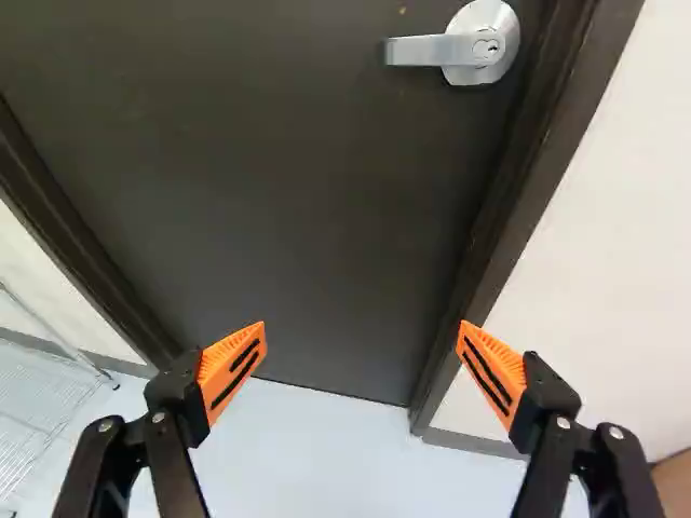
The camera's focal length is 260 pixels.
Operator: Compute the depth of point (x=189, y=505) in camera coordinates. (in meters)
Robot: 0.076 meters
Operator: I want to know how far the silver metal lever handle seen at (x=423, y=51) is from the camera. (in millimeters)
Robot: 268 millimeters
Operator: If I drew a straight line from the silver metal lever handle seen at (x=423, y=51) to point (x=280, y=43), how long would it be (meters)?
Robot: 0.193 meters
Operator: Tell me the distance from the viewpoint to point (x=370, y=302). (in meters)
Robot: 0.595 meters
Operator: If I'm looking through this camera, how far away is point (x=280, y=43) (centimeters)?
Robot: 33.2 centimeters
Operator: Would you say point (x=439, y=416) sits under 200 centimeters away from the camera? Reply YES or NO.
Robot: YES
